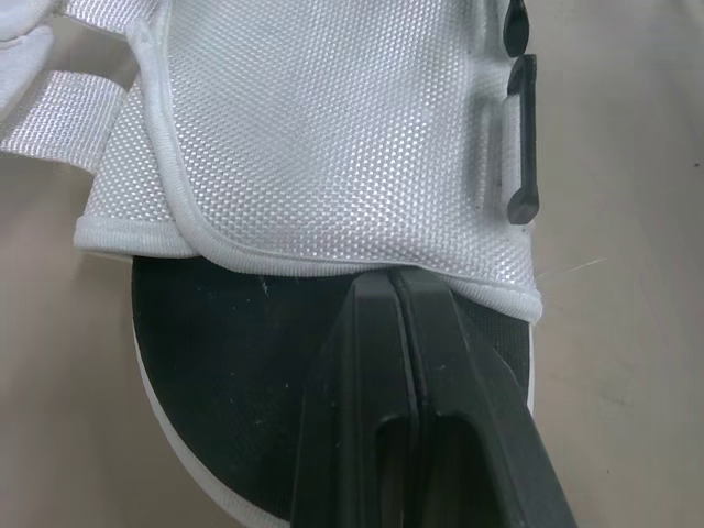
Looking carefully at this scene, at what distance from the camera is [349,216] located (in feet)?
0.317

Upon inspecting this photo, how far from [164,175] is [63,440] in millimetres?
68

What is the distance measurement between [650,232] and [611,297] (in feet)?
0.099

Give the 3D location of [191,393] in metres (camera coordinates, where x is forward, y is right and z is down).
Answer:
(0.094, -0.035, 0.028)

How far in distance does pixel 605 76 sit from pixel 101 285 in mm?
201

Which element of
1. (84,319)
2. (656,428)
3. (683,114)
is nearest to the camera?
(656,428)

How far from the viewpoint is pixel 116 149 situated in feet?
0.366

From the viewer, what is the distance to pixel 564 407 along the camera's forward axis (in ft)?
0.326

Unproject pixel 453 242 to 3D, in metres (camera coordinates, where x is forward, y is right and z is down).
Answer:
(0.096, 0.022, -0.005)

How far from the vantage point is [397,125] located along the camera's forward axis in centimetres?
10.6

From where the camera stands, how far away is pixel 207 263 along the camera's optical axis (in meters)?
0.106

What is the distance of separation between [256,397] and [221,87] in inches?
3.19

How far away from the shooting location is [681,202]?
13.5cm

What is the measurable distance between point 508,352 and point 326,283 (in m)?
0.044

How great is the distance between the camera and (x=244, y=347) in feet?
0.317

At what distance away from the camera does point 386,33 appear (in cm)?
11.7

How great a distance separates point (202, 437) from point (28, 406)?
5.2cm

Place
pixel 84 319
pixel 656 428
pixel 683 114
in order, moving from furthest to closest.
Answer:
pixel 683 114, pixel 84 319, pixel 656 428

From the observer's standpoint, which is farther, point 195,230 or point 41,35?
point 41,35

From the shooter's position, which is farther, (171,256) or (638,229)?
(638,229)

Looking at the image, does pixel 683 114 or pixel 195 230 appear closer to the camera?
pixel 195 230

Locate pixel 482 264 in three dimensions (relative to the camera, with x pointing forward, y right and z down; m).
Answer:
(0.096, 0.029, 0.000)

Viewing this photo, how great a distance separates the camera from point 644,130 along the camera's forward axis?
0.155m
